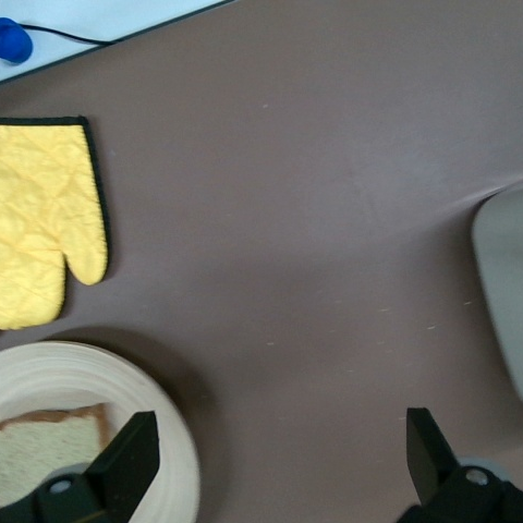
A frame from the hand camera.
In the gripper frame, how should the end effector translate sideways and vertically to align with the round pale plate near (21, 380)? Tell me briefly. You'd move 29.9 centimeters left and 10.0 centimeters down.
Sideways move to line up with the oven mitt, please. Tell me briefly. Approximately 28.9 centimeters left.
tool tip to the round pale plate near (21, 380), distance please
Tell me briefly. The round pale plate is 42.2 centimeters away.
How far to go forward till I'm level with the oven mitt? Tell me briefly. Approx. 30.2 centimeters.
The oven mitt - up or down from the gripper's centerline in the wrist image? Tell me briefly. The answer is up.
